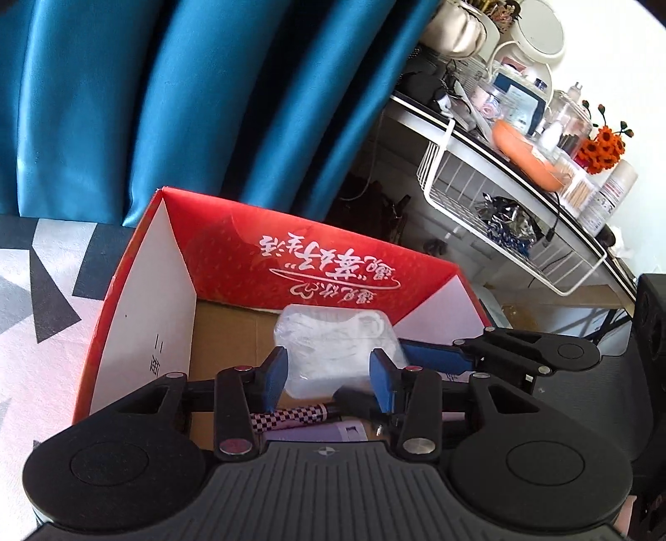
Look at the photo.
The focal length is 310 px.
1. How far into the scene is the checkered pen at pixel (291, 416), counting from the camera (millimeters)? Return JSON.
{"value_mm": 230}
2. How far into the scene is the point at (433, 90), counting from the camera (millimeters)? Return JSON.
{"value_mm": 295}
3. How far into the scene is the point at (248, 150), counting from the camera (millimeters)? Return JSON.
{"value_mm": 304}
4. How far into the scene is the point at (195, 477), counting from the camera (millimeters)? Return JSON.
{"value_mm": 47}
